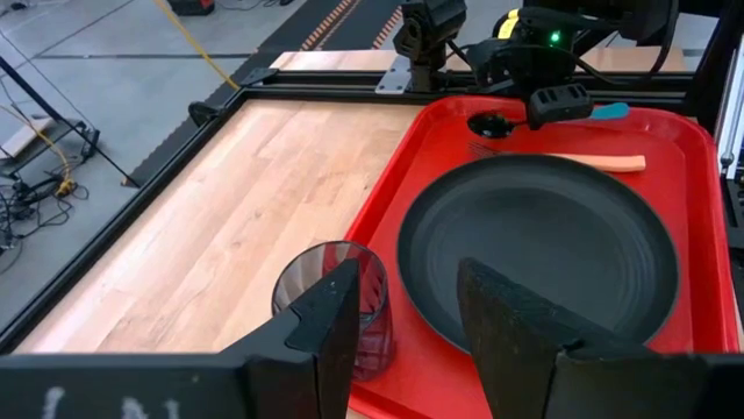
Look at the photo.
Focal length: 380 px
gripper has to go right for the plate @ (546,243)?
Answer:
Yes.
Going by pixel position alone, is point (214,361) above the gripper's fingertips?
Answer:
No.
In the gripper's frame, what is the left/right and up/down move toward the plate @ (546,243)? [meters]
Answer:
0.166 meters right, 0.106 meters down.
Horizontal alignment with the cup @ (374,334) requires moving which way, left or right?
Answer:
Left.
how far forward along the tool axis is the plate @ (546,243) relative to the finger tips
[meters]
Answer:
Around 0.256 meters.
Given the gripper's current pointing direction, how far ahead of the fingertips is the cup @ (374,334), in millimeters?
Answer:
Around 139 millimeters.
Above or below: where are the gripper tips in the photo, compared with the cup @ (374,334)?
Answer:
Above.
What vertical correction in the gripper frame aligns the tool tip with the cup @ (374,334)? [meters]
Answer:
0.127 meters down.
